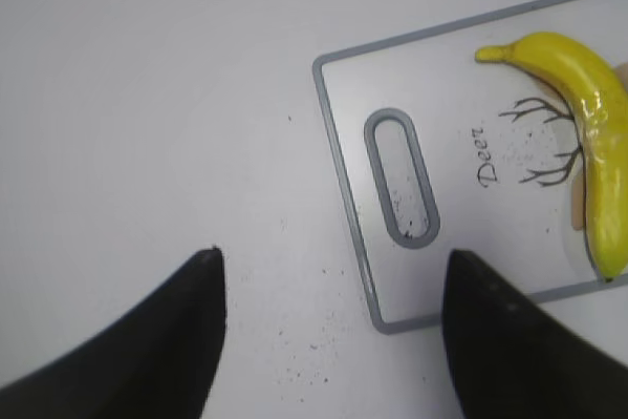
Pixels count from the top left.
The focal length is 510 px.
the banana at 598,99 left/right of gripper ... right
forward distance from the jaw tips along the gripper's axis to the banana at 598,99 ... 245 millimeters
